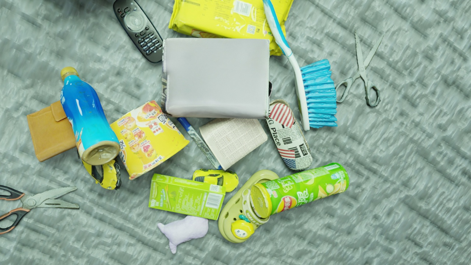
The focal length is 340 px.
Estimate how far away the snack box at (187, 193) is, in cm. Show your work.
Edge pixels: (150, 189), (222, 204)
Real size parallel to the image plane ≈ 16.0 cm
Size in the image = √((222 − 150)² + (204 − 189)²) = 74 px
Depth = focal length × real size / size in the image = 340 × 16.0 / 74 = 73.5 cm
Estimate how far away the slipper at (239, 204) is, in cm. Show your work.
Edge pixels: (278, 176), (222, 236)
Real size parallel to the image plane ≈ 18.3 cm
Size in the image = √((278 − 222)² + (236 − 176)²) = 82 px
Depth = focal length × real size / size in the image = 340 × 18.3 / 82 = 75.9 cm
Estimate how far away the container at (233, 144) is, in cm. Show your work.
Edge pixels: (210, 150), (257, 119)
Real size parallel to the image plane ≈ 11.7 cm
Size in the image = √((257 − 210)² + (150 − 119)²) = 56 px
Depth = focal length × real size / size in the image = 340 × 11.7 / 56 = 71.0 cm
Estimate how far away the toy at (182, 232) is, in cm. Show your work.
Edge pixels: (168, 240), (207, 219)
Real size parallel to the image plane ≈ 9.9 cm
Size in the image = √((207 − 168)² + (240 − 219)²) = 44 px
Depth = focal length × real size / size in the image = 340 × 9.9 / 44 = 76.5 cm
